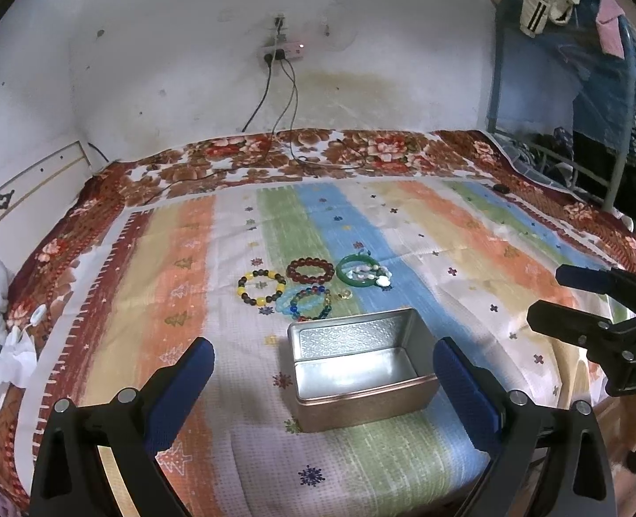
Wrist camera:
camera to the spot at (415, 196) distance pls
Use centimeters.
The photo places the spot at (415, 196) at a depth of 73.4 cm.
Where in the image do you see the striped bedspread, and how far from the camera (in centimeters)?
(450, 248), 51.5 cm
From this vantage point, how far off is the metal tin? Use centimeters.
From where the picture was taken, the metal tin is about 29.2 cm away.
